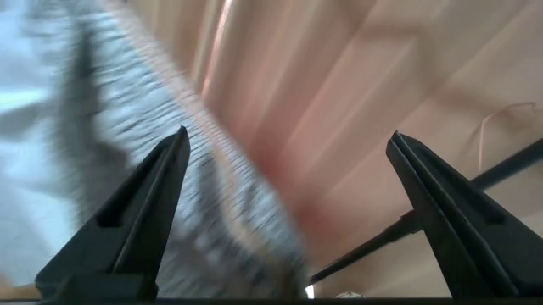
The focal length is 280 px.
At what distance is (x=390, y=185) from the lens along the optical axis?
70.4cm

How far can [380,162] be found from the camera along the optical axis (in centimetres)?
68.9
